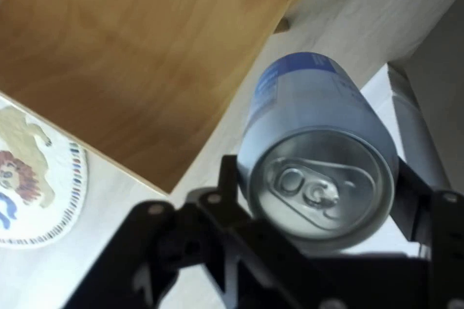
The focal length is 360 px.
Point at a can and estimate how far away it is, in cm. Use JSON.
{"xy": [312, 100], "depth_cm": 14.8}
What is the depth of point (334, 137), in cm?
13.7
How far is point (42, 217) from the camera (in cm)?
153.8
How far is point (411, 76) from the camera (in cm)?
91.9
